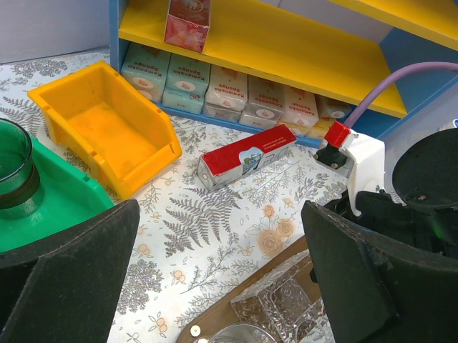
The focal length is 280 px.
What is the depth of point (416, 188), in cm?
16.2
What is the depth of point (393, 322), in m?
0.072
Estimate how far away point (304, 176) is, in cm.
53.5
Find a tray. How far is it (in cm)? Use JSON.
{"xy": [97, 116], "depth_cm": 45.7}
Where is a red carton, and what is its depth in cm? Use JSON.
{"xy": [225, 164], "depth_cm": 43.5}
